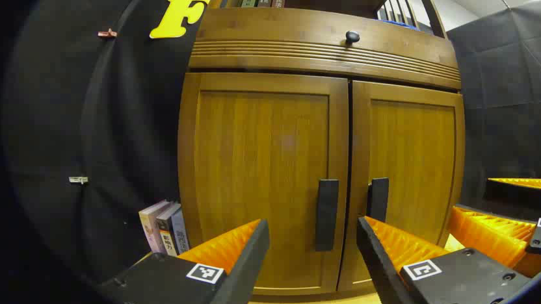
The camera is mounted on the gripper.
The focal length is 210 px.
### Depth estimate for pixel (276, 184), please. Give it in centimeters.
31.7

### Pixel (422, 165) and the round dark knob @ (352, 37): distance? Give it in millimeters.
292

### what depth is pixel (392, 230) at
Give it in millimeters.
115

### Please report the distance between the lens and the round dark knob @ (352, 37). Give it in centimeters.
28.0

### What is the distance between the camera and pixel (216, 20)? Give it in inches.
12.0

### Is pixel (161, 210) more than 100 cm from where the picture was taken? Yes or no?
No

